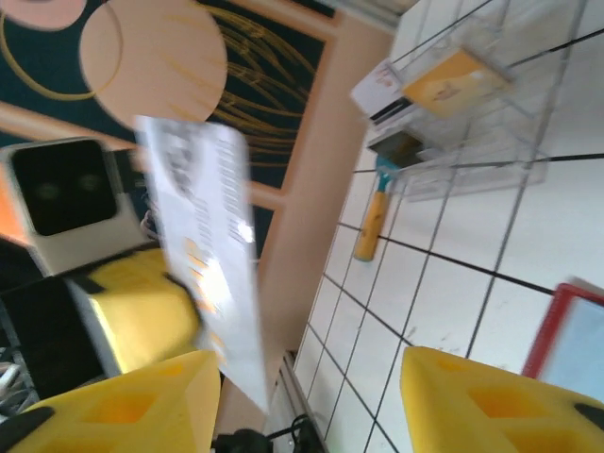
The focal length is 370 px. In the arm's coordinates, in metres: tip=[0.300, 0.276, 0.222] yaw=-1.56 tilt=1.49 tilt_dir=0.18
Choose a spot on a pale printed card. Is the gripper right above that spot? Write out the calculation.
Pale printed card: pixel (203, 245)
Spot straight below the gripper: right of the picture
Offset right in the picture: about 0.002 m
Offset up in the picture: about 0.029 m
Picture right, in the arm's axes = (cos(yaw), sin(yaw)) = (cos(-1.56), sin(-1.56)) = (0.011, -1.000)
Picture up, in the arm's axes = (-sin(yaw), cos(yaw)) = (1.000, 0.011)
Move = offset right * picture right + offset up * picture up = 0.002 * (0.011, -1.000) + 0.029 * (1.000, 0.011) = (0.029, -0.002) m
Target = tip + move = (0.300, 0.276) + (0.029, -0.002) = (0.329, 0.274) m
Distance to move = sqrt(0.029^2 + (-0.002)^2) = 0.029 m
Lined up (within 0.02 m)? 0.029 >= 0.02, so no
